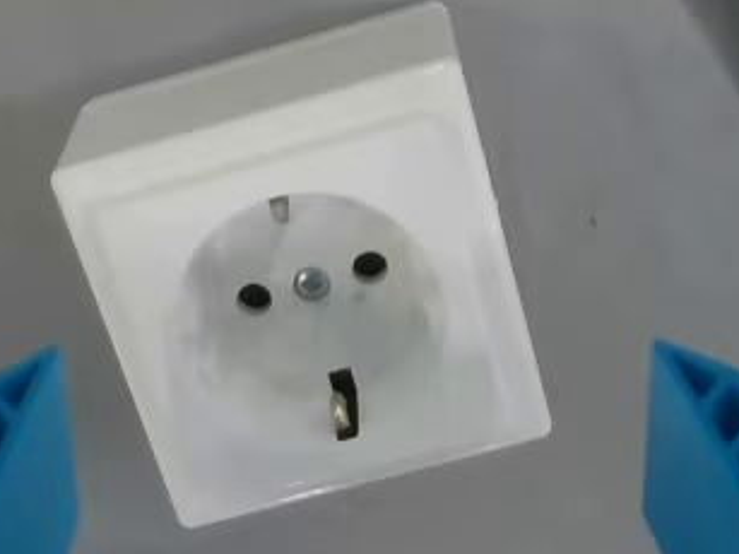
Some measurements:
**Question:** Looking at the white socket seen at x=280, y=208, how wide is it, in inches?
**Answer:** 2.3 in

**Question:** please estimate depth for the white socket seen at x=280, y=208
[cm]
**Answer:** 21.7 cm

